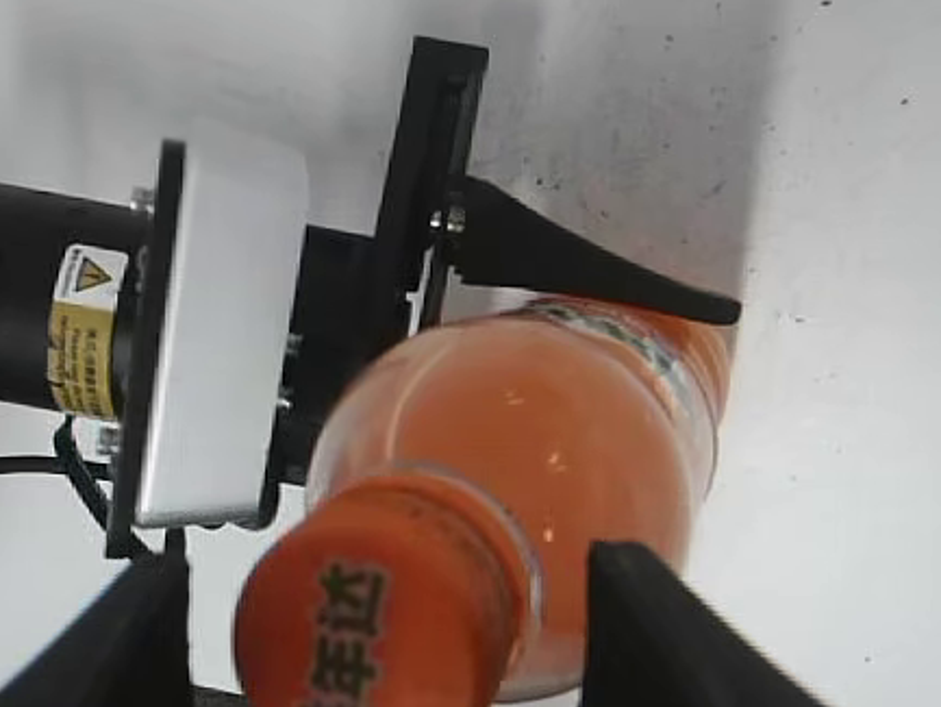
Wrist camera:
### I want to know the distance between the gripper fingertips and the cap located at (379, 655). Report lengths in centimeters.
1.2

